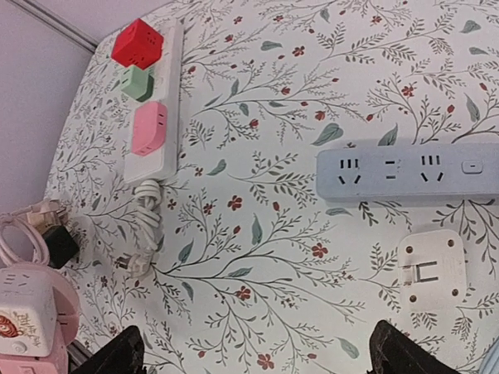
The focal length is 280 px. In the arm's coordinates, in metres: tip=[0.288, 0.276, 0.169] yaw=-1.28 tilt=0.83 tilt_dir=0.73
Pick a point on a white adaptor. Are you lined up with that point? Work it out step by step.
White adaptor: at (431, 260)
Going straight down, the gripper lands at: (334, 303)
Offset right in the image ≈ 0.086 m
Offset up in the image ≈ 0.029 m
Image right, in the arm's axes = (cos(yaw), sin(yaw)) = (cos(-1.28), sin(-1.28)) = (0.287, -0.958)
Image up, in the arm's axes = (-sin(yaw), cos(yaw)) = (0.958, 0.287)
Move = offset right × image right + offset up × image up = 0.086 × (0.287, -0.958) + 0.029 × (0.958, 0.287) = (0.052, -0.074) m
Goal = tip + move = (0.288, 0.276) + (0.052, -0.074) = (0.340, 0.202) m
Length of the move = √(0.052² + (-0.074)²) = 0.090 m
Lined up (within 0.02 m)? 0.090 ≥ 0.02, so no
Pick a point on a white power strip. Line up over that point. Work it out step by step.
White power strip: at (157, 165)
Going straight down, the gripper lands at: (334, 303)
Offset right in the image ≈ -0.192 m
Offset up in the image ≈ 0.162 m
Image right, in the arm's axes = (cos(yaw), sin(yaw)) = (cos(-1.28), sin(-1.28)) = (0.287, -0.958)
Image up, in the arm's axes = (-sin(yaw), cos(yaw)) = (0.958, 0.287)
Move = offset right × image right + offset up × image up = -0.192 × (0.287, -0.958) + 0.162 × (0.958, 0.287) = (0.100, 0.230) m
Goal = tip + move = (0.288, 0.276) + (0.100, 0.230) = (0.388, 0.506) m
Length of the move = √(0.100² + 0.230²) = 0.251 m
Lined up to begin with (within 0.02 m)? 0.251 ≥ 0.02, so no
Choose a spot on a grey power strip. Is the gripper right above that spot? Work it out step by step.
Grey power strip: at (466, 170)
Going straight down, the gripper lands at: (334, 303)
Offset right in the image ≈ 0.126 m
Offset up in the image ≈ 0.093 m
Image right, in the arm's axes = (cos(yaw), sin(yaw)) = (cos(-1.28), sin(-1.28)) = (0.287, -0.958)
Image up, in the arm's axes = (-sin(yaw), cos(yaw)) = (0.958, 0.287)
Move = offset right × image right + offset up × image up = 0.126 × (0.287, -0.958) + 0.093 × (0.958, 0.287) = (0.125, -0.094) m
Goal = tip + move = (0.288, 0.276) + (0.125, -0.094) = (0.413, 0.182) m
Length of the move = √(0.125² + (-0.094)²) = 0.156 m
Lined up (within 0.02 m)? 0.156 ≥ 0.02, so no
